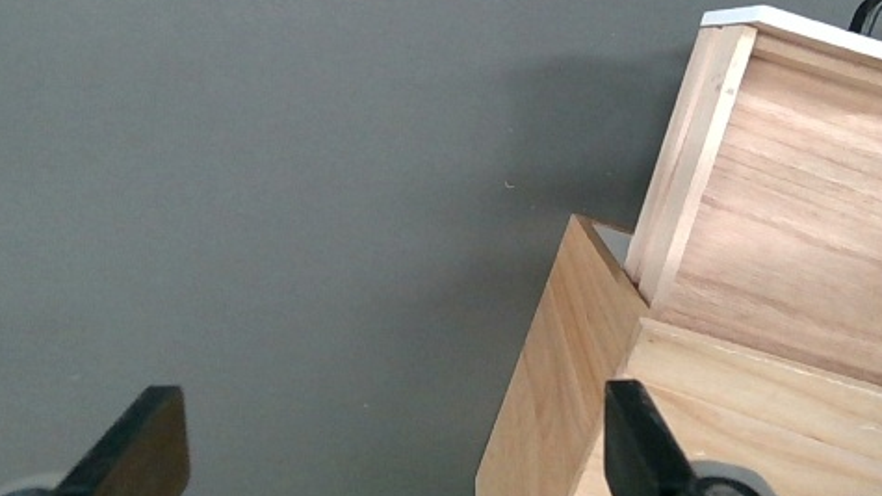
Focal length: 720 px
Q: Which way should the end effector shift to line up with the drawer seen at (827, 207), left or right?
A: right
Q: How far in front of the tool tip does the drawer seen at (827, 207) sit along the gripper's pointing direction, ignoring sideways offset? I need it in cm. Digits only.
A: 28.9
